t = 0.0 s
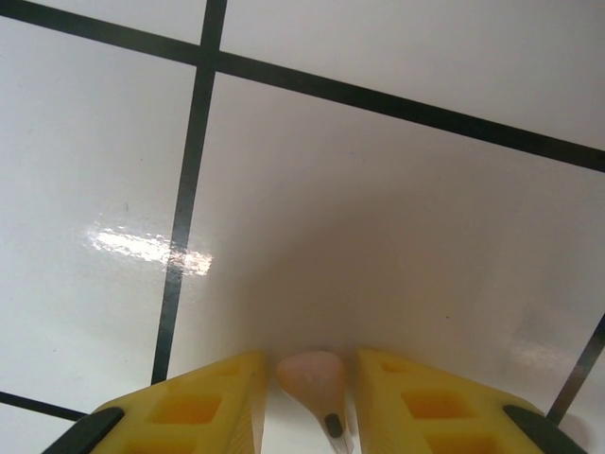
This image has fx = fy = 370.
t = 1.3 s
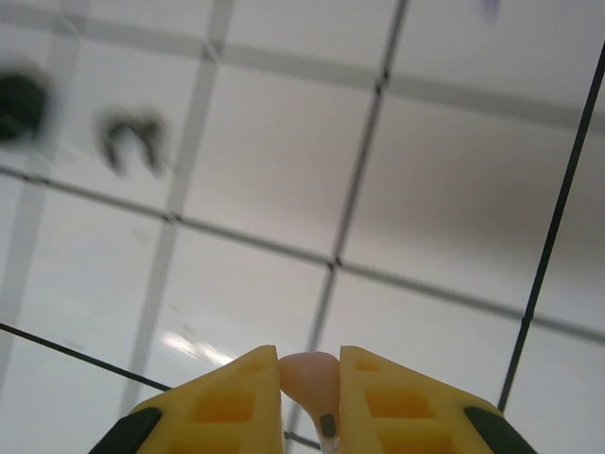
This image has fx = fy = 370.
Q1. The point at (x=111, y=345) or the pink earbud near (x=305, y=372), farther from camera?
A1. point at (x=111, y=345)

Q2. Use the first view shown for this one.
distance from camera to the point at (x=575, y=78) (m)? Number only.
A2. 0.070

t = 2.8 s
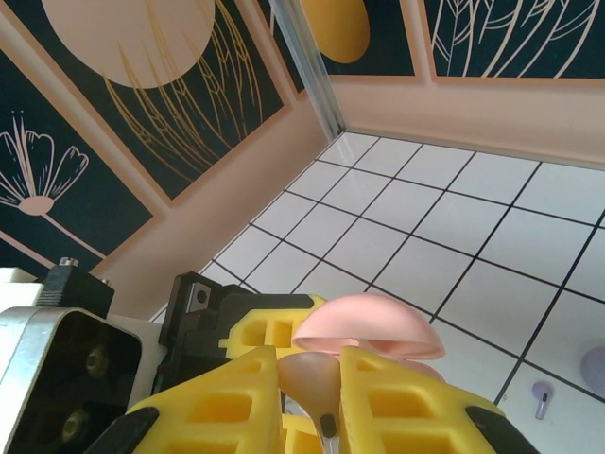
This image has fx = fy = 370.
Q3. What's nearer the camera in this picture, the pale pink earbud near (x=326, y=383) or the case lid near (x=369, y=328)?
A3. pale pink earbud

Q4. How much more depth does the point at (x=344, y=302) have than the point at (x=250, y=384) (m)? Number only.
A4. 0.045

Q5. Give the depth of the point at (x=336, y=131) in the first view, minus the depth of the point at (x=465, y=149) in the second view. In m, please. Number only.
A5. -0.112

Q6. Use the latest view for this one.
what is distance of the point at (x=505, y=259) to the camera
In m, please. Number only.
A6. 0.465

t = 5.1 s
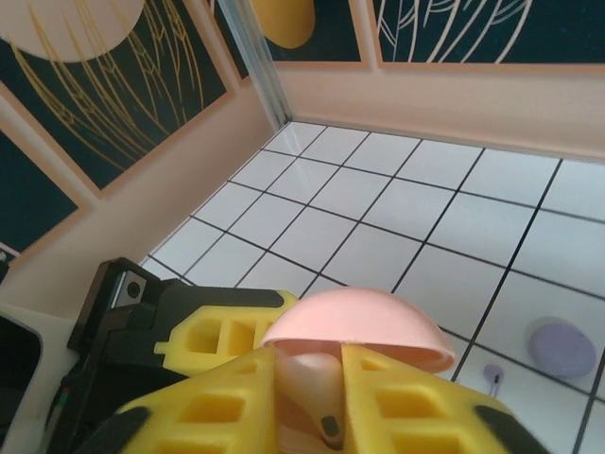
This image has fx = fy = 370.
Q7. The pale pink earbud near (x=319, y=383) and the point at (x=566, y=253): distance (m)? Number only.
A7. 0.427

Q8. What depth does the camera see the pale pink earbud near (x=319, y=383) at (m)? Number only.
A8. 0.084

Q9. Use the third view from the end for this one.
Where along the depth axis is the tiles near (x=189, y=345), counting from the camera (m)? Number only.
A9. 0.217

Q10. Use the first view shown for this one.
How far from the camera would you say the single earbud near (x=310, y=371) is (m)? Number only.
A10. 0.086

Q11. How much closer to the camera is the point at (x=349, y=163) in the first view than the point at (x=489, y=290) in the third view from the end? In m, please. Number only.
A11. 0.109

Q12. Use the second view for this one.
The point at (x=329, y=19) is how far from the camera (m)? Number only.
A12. 0.200

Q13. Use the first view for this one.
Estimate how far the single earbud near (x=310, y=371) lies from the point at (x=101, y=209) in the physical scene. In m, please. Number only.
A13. 0.061

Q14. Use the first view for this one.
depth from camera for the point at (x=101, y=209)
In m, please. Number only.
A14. 0.085

